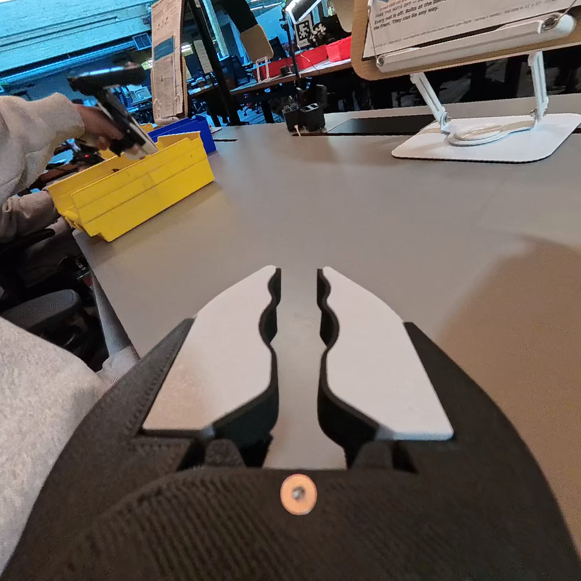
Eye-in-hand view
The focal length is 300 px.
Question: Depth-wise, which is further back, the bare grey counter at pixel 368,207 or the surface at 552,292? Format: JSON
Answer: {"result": "bare grey counter at pixel 368,207"}

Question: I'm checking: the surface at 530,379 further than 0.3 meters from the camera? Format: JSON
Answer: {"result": false}

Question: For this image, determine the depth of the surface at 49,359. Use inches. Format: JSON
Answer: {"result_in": 11.4}

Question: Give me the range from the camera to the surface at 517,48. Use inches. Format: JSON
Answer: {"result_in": 12.1}

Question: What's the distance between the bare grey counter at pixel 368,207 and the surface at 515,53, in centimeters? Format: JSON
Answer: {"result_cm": 21.7}

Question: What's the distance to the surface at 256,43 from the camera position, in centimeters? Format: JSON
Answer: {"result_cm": 244.9}

